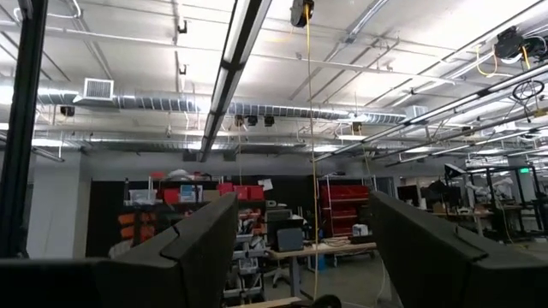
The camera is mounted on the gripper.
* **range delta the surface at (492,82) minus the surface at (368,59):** 0.5 m
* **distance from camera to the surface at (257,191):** 2.5 m
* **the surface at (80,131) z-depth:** 4.2 m
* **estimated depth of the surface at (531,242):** 4.8 m
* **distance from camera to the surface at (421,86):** 4.0 m
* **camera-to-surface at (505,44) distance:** 3.1 m
